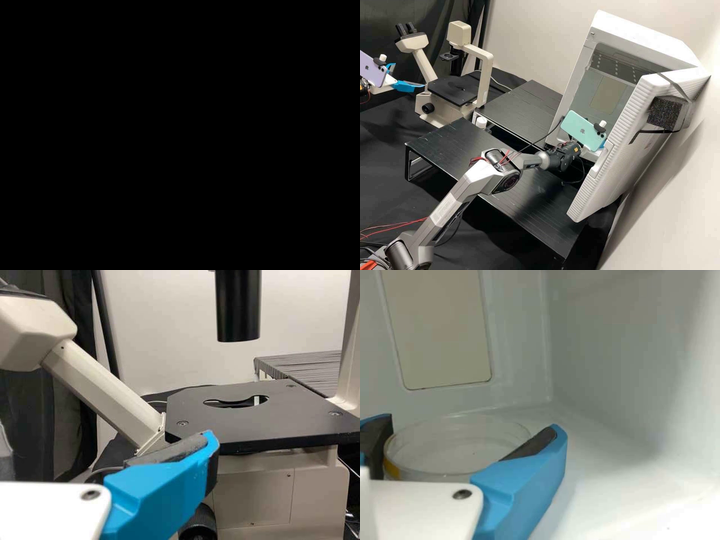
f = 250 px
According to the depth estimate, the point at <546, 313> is 28.9cm from the camera.
